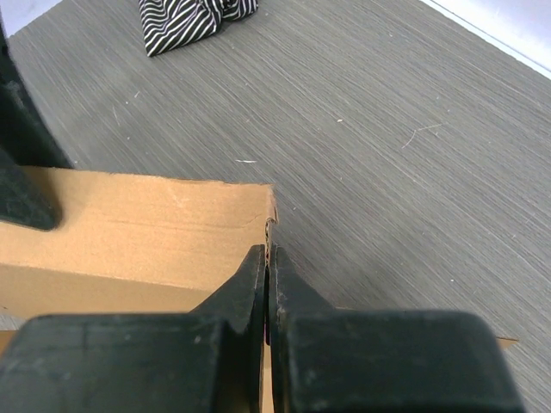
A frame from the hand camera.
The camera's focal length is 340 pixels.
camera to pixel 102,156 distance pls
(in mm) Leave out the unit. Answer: 425
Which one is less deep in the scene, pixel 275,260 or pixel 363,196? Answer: pixel 275,260
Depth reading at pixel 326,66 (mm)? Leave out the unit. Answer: 434
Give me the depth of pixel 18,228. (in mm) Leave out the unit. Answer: 192
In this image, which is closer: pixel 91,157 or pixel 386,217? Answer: pixel 386,217
